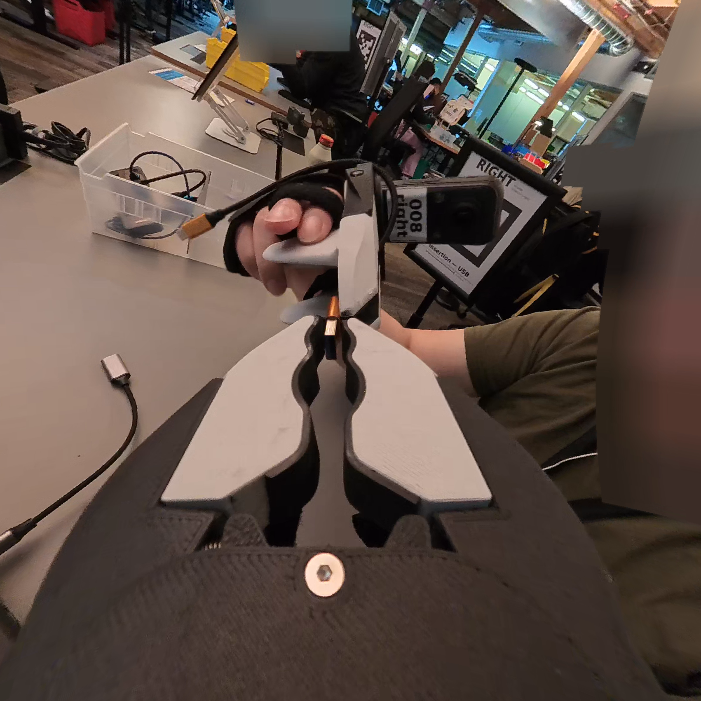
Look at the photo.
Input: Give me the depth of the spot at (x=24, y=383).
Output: Depth: 301 millimeters.
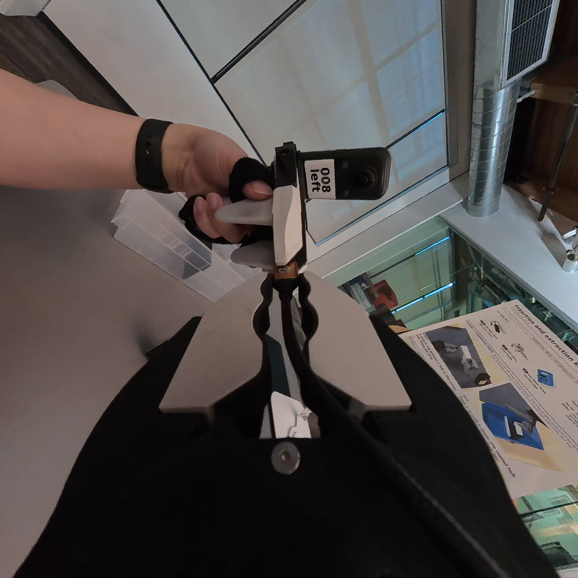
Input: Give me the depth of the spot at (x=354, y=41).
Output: Depth: 2198 millimeters.
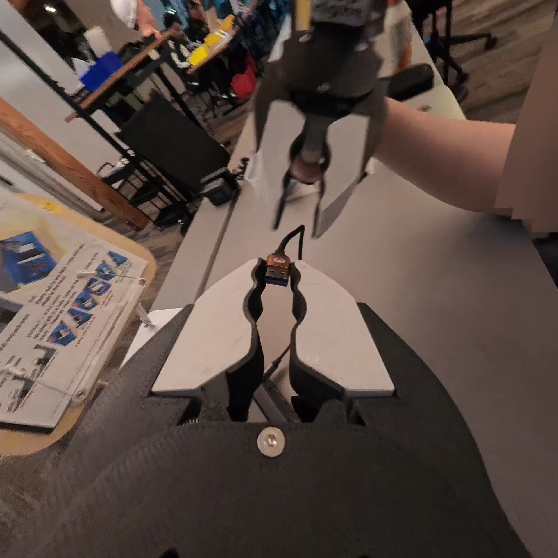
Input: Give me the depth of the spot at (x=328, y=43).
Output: Depth: 169 millimeters.
